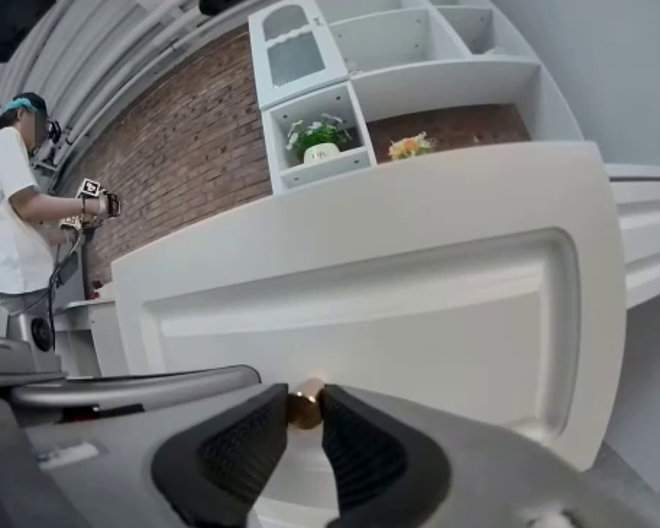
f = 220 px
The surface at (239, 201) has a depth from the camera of 964 mm.
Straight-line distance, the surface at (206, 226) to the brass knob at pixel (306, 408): 113 mm.
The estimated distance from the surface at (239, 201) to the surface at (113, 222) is 1207 mm.
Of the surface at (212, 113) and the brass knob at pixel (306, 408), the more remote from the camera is the surface at (212, 113).
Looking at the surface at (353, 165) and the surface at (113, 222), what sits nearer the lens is the surface at (353, 165).
